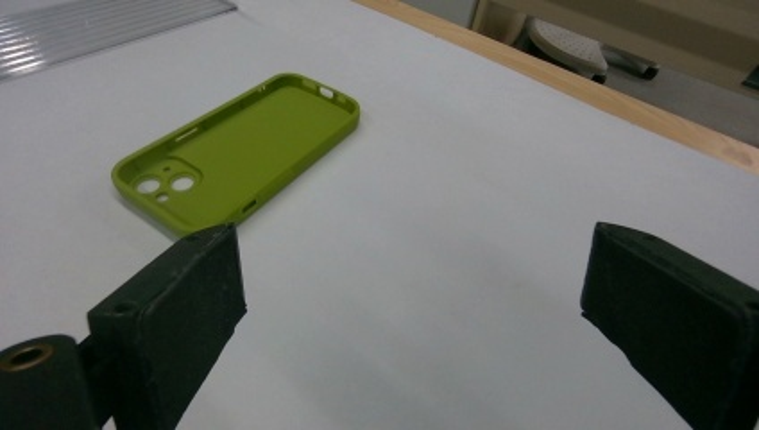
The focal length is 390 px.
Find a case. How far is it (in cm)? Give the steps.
Pixel: (238, 147)
Endpoints: (144, 210), (351, 97)
Size in pixels = sqrt((351 - 144)**2 + (210 - 97)**2) = 236 px
Physical size ~ 15.4 cm
Distance from the camera = focal length * physical size / size in pixels = 390 * 15.4 / 236 = 25.4 cm
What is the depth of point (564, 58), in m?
1.632
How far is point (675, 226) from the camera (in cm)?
25.2
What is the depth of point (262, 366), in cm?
16.5
